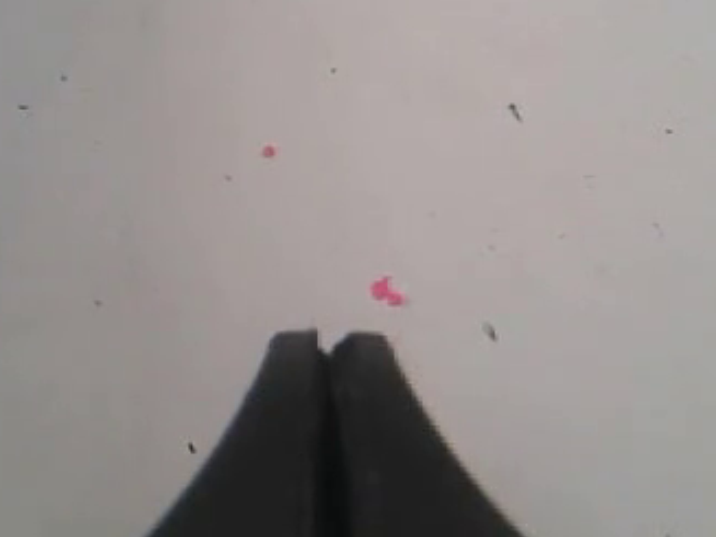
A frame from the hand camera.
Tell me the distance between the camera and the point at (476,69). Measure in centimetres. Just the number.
32.8
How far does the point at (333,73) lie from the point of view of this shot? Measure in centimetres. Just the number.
32.4
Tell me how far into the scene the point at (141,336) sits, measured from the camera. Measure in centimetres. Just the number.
26.8
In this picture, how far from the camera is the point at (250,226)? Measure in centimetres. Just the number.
28.9
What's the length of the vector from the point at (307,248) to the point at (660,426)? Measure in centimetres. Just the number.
9.6
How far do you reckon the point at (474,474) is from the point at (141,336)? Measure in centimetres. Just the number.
8.6
